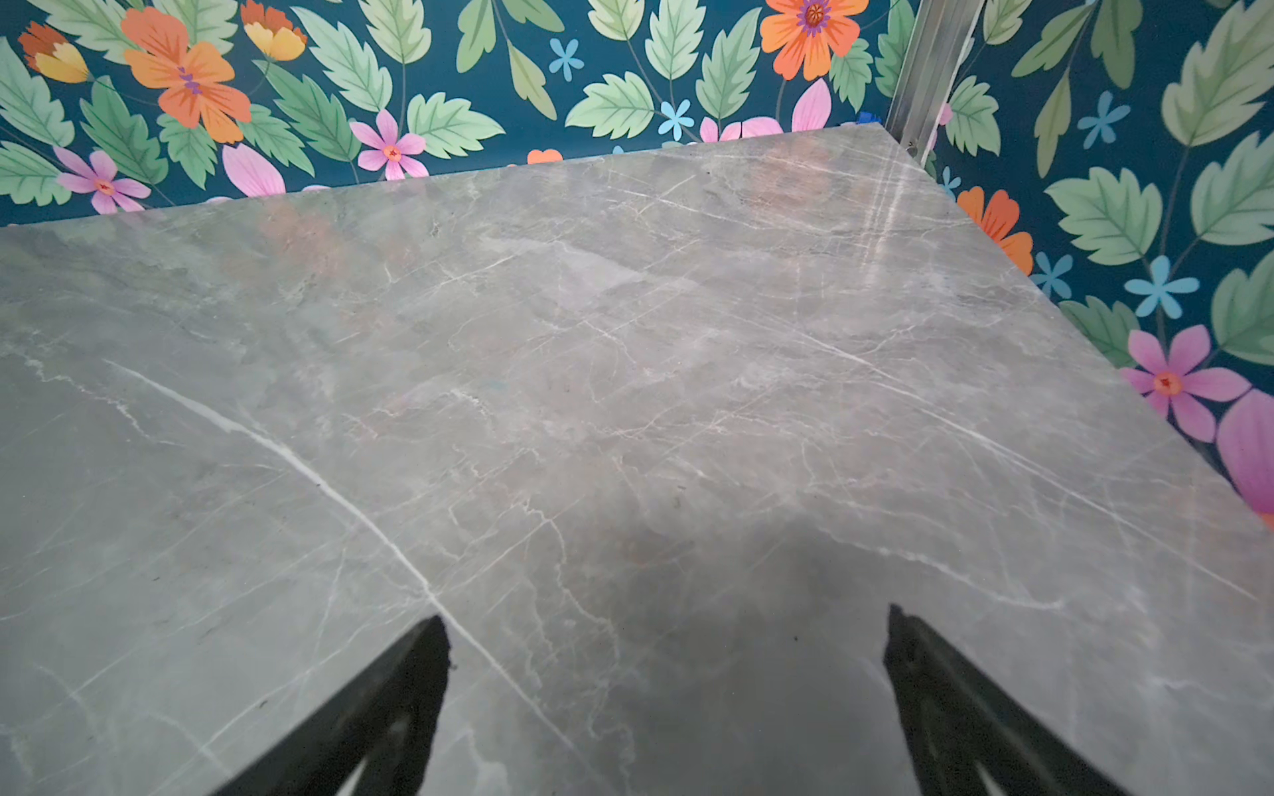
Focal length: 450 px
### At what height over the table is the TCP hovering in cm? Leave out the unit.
7.0

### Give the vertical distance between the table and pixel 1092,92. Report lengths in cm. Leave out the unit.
5.7

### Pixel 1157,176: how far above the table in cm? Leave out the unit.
3.9

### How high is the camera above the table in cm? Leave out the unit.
17.4

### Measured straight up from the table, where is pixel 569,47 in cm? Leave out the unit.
6.5

